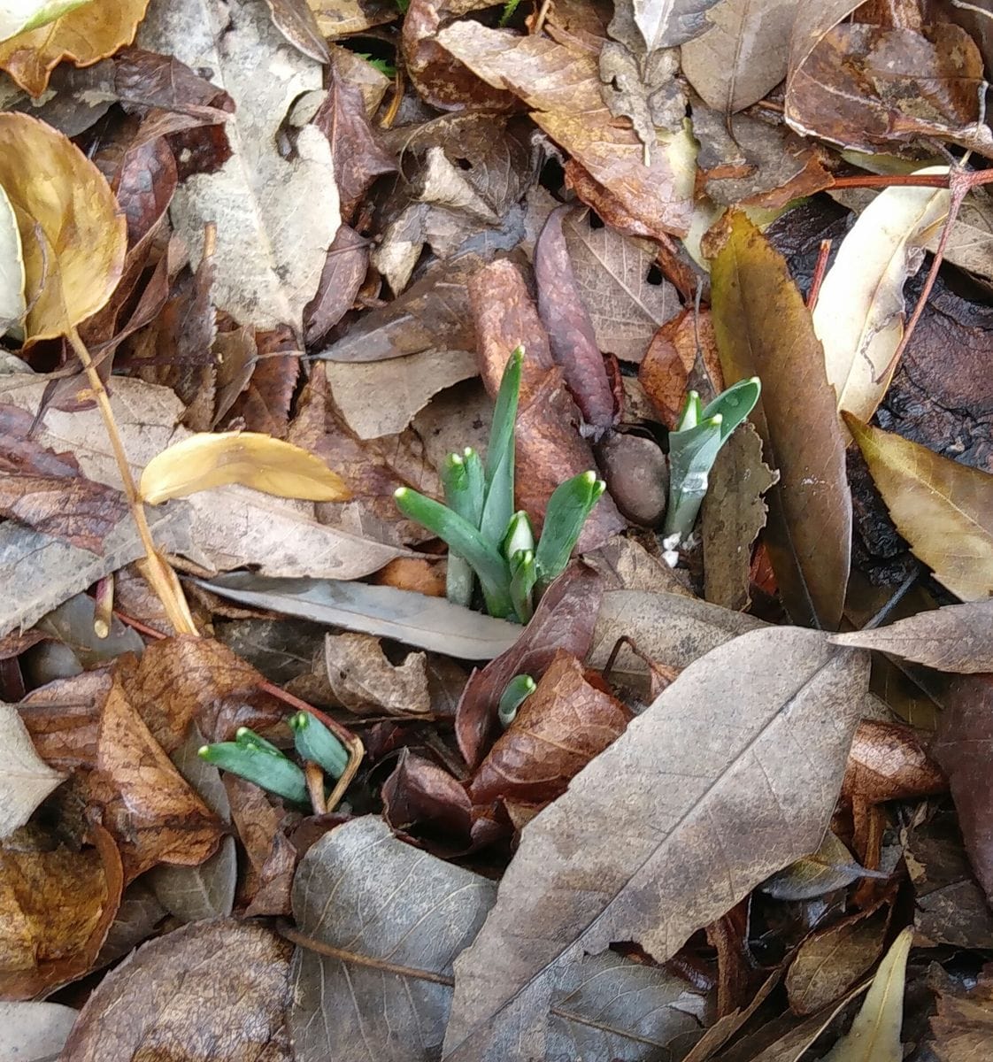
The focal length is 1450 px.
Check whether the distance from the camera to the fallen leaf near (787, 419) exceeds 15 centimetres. Yes.
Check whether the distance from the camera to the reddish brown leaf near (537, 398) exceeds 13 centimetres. Yes.
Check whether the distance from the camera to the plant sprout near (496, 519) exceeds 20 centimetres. Yes.
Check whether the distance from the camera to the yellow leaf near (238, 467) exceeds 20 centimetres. Yes.
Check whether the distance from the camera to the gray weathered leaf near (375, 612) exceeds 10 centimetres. Yes.
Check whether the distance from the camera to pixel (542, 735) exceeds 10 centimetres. Yes.
